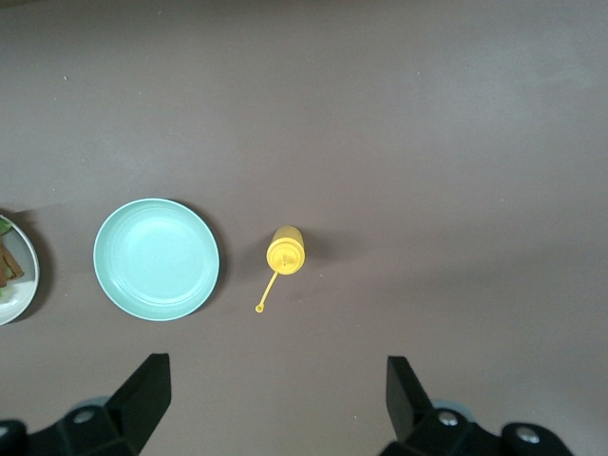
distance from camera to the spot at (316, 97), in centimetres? Around 57.1 cm.
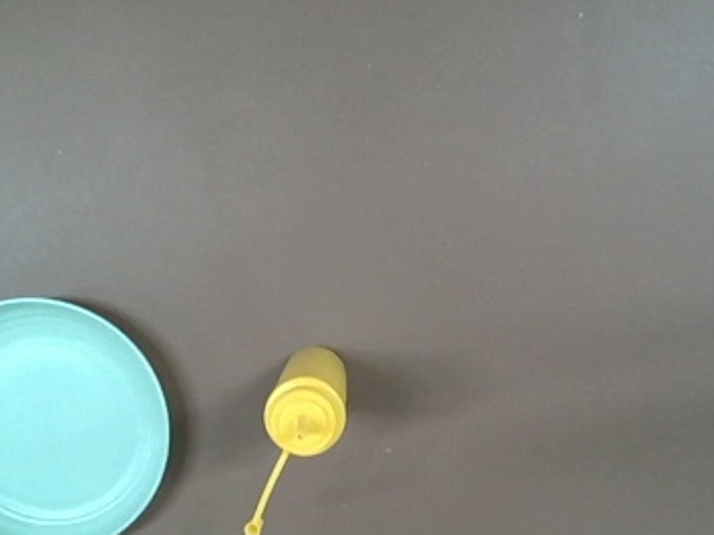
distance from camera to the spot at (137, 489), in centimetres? Around 58.2 cm.
